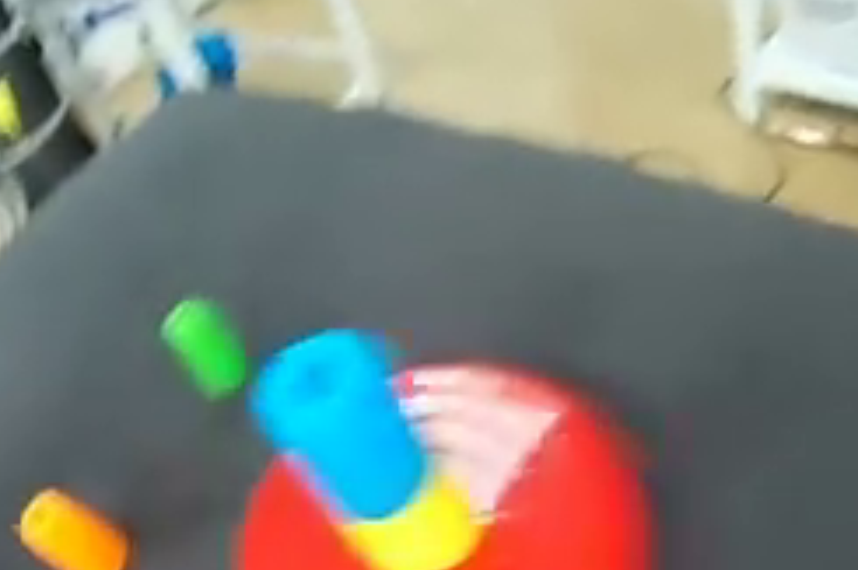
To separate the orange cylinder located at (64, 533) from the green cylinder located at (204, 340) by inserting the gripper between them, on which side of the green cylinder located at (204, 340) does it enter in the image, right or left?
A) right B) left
B)

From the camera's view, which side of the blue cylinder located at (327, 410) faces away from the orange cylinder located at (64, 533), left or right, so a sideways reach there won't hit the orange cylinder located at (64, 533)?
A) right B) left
A)

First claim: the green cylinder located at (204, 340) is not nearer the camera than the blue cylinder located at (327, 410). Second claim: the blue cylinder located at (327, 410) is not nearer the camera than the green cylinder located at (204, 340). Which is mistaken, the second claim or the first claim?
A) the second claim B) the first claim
A)

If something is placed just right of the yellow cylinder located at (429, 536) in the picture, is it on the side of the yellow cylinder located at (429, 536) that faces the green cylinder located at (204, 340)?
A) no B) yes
A)

